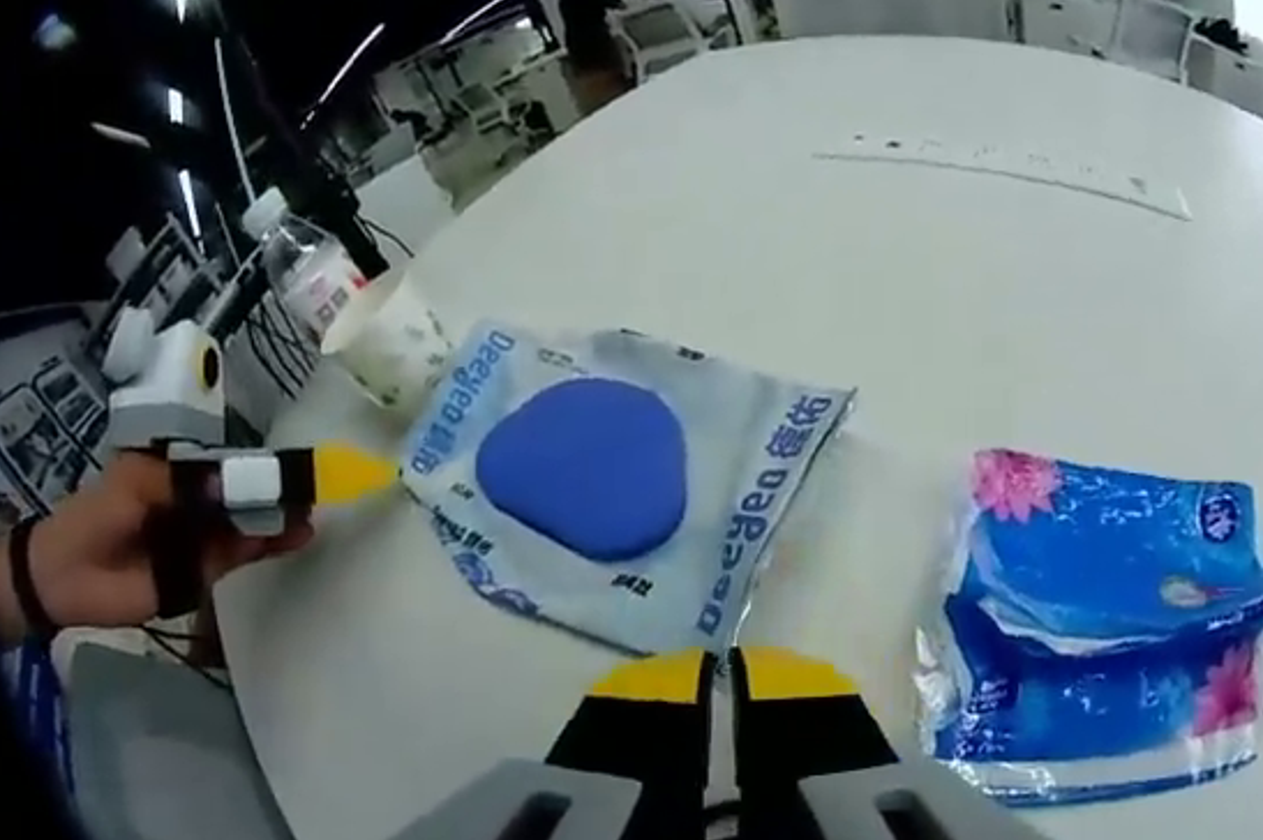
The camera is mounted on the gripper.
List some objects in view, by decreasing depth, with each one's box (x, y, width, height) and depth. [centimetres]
office chair: [455, 83, 55, 51]; 343.2 cm
white ruler: [815, 134, 376, 88]; 25.3 cm
paper cup: [321, 270, 129, 148]; 20.3 cm

